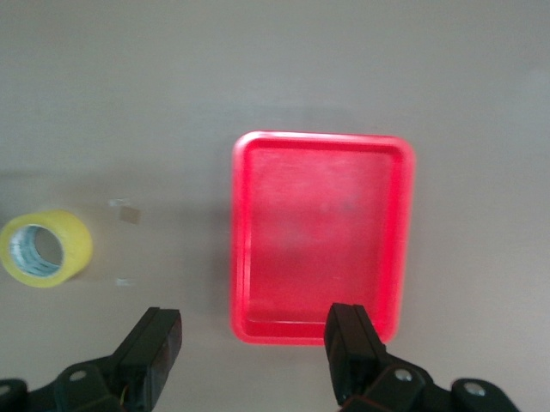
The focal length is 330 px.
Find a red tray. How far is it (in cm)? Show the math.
Pixel: (321, 201)
Endpoints: (317, 344), (324, 134)
Size in the image = sqrt((324 - 317)^2 + (344 - 134)^2) = 210 px
Physical size ≈ 33.1 cm
Depth = focal length * physical size / size in the image = 330 * 33.1 / 210 = 52.0 cm
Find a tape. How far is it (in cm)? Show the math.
Pixel: (23, 262)
Endpoints: (39, 212), (52, 285)
Size in the image = sqrt((52 - 39)^2 + (285 - 212)^2) = 74 px
Physical size ≈ 10.8 cm
Depth = focal length * physical size / size in the image = 330 * 10.8 / 74 = 48.2 cm
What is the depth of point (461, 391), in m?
0.130
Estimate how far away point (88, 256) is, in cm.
52.1
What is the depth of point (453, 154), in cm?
51.3
